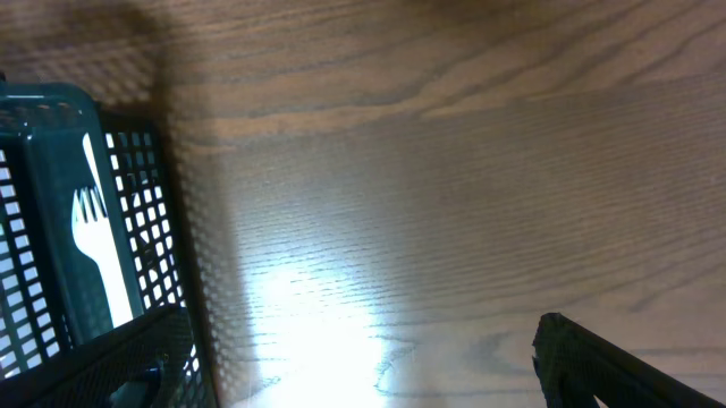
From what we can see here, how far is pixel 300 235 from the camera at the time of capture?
284 mm

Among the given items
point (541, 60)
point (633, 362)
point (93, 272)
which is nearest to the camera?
point (633, 362)

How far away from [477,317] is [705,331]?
186mm

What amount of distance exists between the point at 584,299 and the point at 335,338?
0.20 metres

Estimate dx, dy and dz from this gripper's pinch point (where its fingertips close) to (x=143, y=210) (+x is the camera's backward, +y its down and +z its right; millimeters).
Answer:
(-134, -30, -135)

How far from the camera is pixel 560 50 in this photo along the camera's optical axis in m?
0.26

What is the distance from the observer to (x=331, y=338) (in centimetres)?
30.1

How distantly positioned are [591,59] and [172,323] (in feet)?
0.98

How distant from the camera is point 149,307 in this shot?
222 millimetres

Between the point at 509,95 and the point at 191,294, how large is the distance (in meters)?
0.28

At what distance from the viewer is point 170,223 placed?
26.6 centimetres

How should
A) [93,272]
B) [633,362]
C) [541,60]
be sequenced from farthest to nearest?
[93,272] → [541,60] → [633,362]

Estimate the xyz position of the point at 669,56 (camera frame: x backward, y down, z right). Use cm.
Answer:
(-25.7, -10.3, 21.9)

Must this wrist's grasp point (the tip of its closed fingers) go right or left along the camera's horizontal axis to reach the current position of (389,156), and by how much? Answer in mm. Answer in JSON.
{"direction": "right", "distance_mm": 22}

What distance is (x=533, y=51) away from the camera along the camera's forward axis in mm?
257

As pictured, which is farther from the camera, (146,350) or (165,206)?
(165,206)

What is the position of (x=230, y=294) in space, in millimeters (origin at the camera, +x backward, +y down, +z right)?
(-294, 73, -103)

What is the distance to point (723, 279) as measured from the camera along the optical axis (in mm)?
288

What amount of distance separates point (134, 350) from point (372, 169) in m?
0.21

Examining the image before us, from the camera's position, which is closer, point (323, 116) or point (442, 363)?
point (323, 116)

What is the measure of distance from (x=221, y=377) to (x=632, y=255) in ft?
1.14

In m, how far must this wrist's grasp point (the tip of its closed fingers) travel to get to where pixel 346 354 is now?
0.23

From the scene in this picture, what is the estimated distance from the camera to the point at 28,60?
0.26 metres

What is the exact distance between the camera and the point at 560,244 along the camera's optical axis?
0.28 meters

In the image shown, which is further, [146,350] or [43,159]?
[43,159]

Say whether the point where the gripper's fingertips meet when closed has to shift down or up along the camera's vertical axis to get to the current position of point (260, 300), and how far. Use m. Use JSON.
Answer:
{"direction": "down", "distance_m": 0.044}

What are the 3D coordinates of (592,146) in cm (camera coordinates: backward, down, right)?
(-27.0, -4.1, 17.2)
